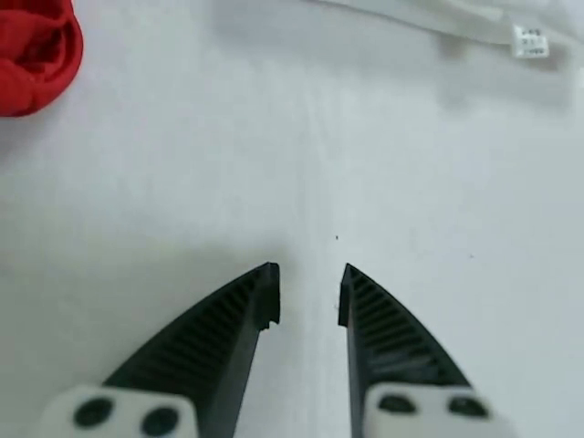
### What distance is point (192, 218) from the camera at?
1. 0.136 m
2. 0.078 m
1.

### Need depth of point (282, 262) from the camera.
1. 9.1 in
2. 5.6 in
2.

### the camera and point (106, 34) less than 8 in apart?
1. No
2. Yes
2.

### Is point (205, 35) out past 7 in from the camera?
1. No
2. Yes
1.

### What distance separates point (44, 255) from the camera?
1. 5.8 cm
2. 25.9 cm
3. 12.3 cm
3.

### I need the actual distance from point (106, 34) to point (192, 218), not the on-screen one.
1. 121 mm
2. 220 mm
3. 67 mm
3.

